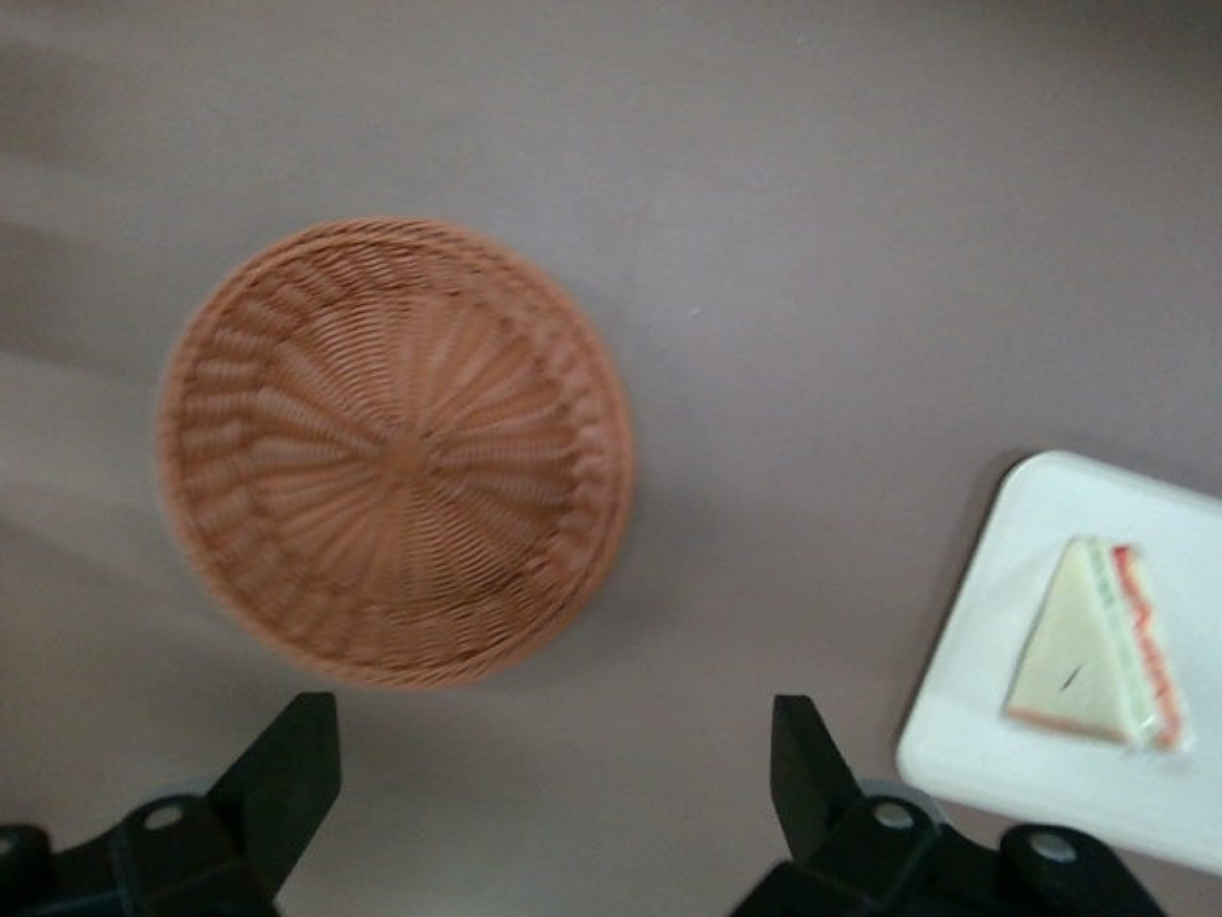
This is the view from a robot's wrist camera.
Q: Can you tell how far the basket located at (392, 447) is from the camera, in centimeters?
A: Looks like 49.7 cm.
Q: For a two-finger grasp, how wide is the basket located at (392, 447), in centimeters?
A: Around 29.1 cm, I'd say.
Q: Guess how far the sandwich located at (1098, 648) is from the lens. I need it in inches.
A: Somewhere near 21.0 in.
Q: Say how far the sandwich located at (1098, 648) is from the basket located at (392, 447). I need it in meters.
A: Roughly 0.522 m in a straight line.
